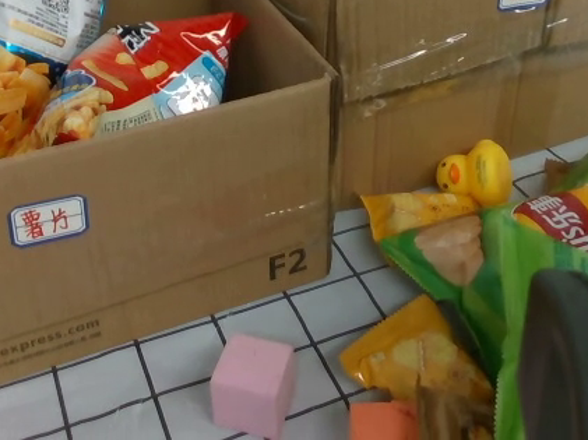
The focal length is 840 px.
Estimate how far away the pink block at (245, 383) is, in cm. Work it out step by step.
Actual size ~ 4.5 cm
Endpoints: (212, 375), (292, 395)
Apparent size = sqrt((292 - 212)**2 + (395 - 375)**2) = 82 px
Distance from the camera = focal length * actual size / apparent size = 840 * 4.5 / 82 = 46.1 cm
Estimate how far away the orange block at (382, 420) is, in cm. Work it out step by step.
Actual size ~ 3.2 cm
Endpoints: (351, 420), (416, 420)
Apparent size = 416 - 351 = 65 px
Distance from the camera = focal length * actual size / apparent size = 840 * 3.2 / 65 = 41.4 cm
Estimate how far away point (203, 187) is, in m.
0.456
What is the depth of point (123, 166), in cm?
42.9
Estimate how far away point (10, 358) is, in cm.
47.3
